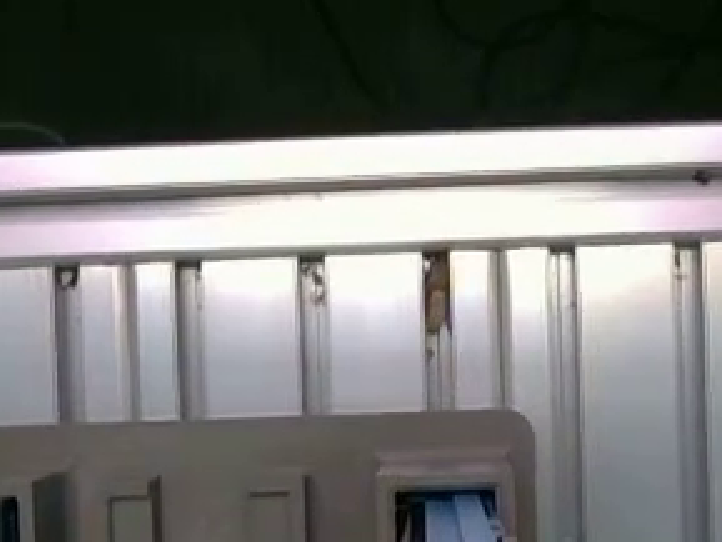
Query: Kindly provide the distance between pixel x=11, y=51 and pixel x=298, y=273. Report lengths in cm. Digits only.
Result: 100.3
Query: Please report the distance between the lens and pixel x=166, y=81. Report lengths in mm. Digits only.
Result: 1189
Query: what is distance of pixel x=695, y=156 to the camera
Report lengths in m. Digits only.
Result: 0.310
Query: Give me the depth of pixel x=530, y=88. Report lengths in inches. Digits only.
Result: 45.3
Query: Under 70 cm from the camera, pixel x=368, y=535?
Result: yes
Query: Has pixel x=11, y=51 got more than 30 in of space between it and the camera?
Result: yes
